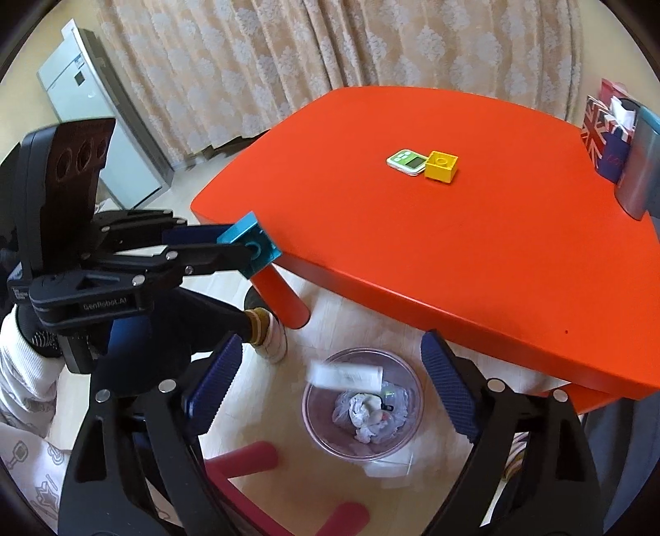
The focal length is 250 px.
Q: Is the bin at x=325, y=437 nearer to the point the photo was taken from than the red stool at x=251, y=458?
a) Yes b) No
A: a
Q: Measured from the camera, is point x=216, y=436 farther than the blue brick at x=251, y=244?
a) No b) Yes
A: b
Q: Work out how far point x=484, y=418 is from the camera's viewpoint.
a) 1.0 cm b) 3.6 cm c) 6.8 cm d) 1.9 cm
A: c
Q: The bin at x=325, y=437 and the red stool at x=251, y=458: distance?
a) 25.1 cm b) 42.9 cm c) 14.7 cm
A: a
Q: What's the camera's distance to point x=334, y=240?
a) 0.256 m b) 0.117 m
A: a
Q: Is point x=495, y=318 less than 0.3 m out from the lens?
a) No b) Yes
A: b
